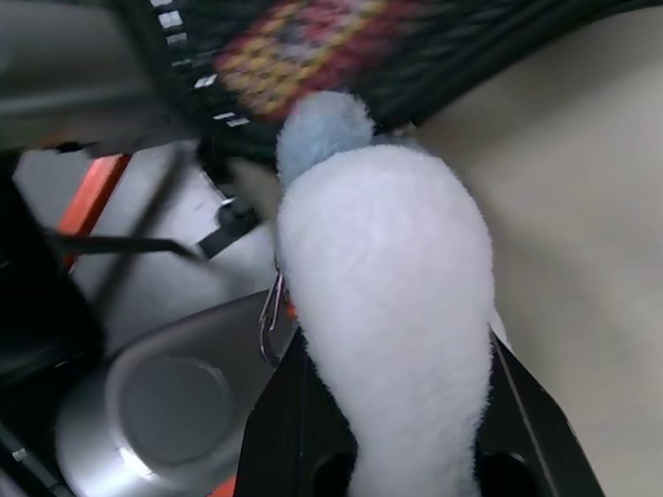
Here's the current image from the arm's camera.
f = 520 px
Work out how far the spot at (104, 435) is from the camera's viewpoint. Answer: 9.1 in.
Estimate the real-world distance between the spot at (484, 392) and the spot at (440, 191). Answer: 1.1 in.
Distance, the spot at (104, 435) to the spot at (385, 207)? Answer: 8.6 in.
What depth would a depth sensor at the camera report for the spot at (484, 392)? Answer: 2.6 in.
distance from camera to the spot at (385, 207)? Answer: 2.6 in.
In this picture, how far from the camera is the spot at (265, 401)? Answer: 2.6 in.
